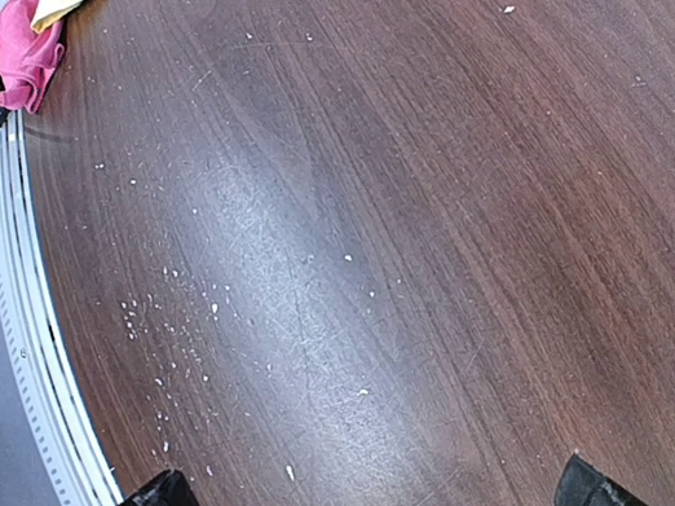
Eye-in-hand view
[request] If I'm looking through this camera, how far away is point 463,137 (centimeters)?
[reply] It's about 19.4 cm away.
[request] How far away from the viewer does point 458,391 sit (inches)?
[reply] The depth is 7.4 in.
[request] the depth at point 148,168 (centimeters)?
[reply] About 28.8 cm from the camera.
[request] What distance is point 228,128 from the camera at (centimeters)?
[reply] Depth: 25.6 cm.
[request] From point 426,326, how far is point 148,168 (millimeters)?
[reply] Somewhere around 218 mm.
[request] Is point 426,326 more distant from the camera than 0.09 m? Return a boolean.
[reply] True
